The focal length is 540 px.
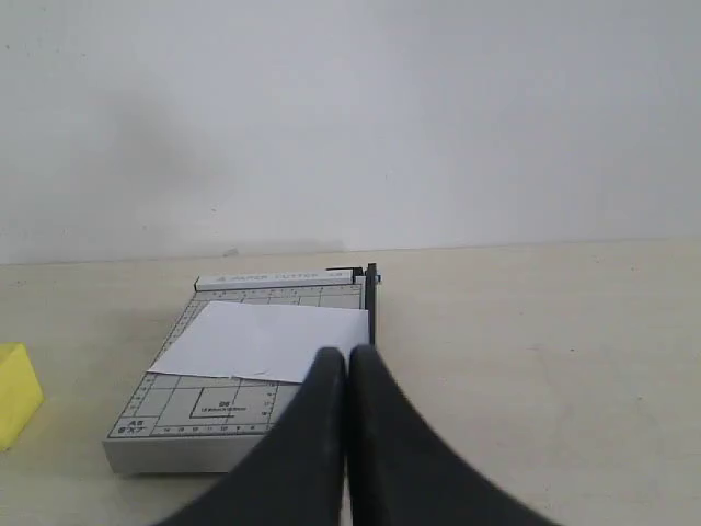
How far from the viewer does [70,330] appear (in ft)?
1.955

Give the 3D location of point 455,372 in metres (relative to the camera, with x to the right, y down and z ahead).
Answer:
(0.093, 0.115, 0.473)

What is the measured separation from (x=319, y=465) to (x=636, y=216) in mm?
696

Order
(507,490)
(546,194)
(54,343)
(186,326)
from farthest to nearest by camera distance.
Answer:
(546,194) → (54,343) → (186,326) → (507,490)

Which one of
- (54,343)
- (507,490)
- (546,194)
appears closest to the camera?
(507,490)

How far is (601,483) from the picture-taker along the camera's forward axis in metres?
0.357

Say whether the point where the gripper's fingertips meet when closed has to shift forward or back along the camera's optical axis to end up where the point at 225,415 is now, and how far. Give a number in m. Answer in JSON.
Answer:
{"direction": "forward", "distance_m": 0.271}

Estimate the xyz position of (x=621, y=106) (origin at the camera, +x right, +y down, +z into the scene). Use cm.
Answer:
(30.6, -15.0, 61.2)

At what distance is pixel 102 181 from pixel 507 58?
52.1 centimetres

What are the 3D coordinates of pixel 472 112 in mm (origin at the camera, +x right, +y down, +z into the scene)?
(143, -148, 628)

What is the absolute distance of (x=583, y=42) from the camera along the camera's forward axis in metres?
0.586

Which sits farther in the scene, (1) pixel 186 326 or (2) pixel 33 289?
(2) pixel 33 289

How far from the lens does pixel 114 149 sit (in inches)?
26.97

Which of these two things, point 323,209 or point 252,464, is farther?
point 323,209

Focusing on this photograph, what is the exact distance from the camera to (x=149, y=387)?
1.407ft

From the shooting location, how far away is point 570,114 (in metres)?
0.620

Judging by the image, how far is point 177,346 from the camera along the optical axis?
47.6cm

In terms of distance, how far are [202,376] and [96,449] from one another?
0.096 metres

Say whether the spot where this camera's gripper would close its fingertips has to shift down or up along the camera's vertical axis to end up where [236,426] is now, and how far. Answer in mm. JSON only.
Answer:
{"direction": "down", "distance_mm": 98}

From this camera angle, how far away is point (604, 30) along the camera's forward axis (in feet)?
1.900

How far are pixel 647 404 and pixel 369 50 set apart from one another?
1.440 feet

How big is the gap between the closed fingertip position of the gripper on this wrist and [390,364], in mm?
381

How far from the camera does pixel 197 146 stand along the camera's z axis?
674mm

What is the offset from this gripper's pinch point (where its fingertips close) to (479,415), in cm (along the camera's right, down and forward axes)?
(10.2, 10.5, 30.2)

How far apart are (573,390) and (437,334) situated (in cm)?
13.2

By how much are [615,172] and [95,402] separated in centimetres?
60.5

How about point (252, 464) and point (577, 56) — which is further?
point (577, 56)
